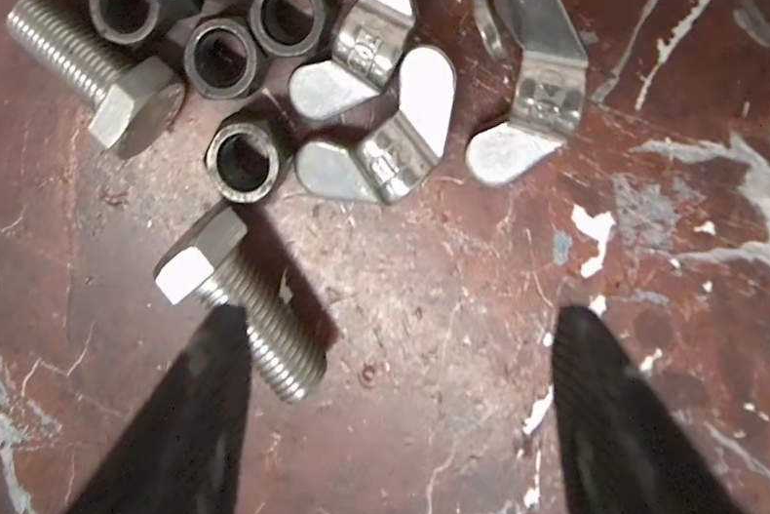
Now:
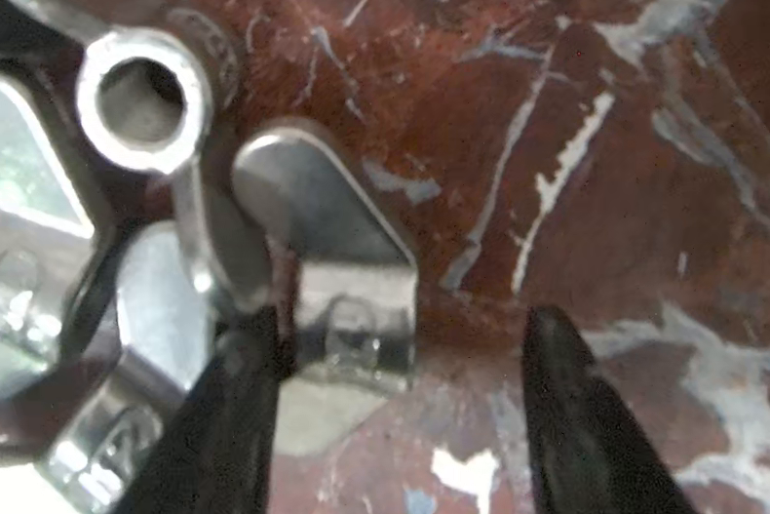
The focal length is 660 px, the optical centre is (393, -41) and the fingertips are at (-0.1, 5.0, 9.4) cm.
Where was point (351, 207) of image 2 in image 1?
[557, 18]
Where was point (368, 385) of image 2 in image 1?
[551, 126]
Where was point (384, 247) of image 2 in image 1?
[571, 46]
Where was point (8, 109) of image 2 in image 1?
out of view
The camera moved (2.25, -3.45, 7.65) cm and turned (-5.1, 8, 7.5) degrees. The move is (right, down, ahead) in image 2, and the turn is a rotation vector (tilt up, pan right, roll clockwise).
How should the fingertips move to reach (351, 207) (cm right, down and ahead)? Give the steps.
Match in image 1: (557, 18)
Lens distortion: small
Corrected for the turn = (557, 18) rotated by (5.1, -8, -7.5) degrees = (464, -57)
Parallax in y = -57 - 207 = -264 px
Pixels from centre = -57 - (-41) = -16 px
Depth = (focal length · move down - pixels from centre · move ahead) / parallax = (660 · (-3.45) - (-16) · 7.65) / (-264) = (-2277 - (-122.4)) / (-264) = -2154.6 / (-264) = 8.2 cm
Right of the camera ≈ -0.5 cm
Down from the camera ≈ 2.9 cm
From the fingertips = (right, down, depth) - fingertips = (-0.5, 2.9, 8.2) - (-0.1, 5.0, 9.4) = (-0.4, -2.1, -1.2) cm
Is that point where the fingertips would close? no
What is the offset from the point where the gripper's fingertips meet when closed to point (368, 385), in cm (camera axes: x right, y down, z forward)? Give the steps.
Match in image 1: (551, 126)
Lens distortion: small
Corrected for the turn = (551, 126) rotated by (5.1, -8, -7.5) degrees = (470, 46)
Parallax in y = 46 - 385 = -339 px
Pixels from centre = 46 - (-41) = 87 px
Depth = (focal length · move down - pixels from centre · move ahead) / parallax = (660 · (-3.45) - 87 · 7.65) / (-339) = (-2277 - 665.55) / (-339) = -2942.55 / (-339) = 8.7 cm
Right of the camera ≈ -0.3 cm
Down from the camera ≈ 5.3 cm
From the fingertips = (right, down, depth) - fingertips = (-0.3, 5.3, 8.7) - (-0.1, 5.0, 9.4) = (-0.2, 0.3, -0.7) cm
Is that point where the fingertips would close? yes
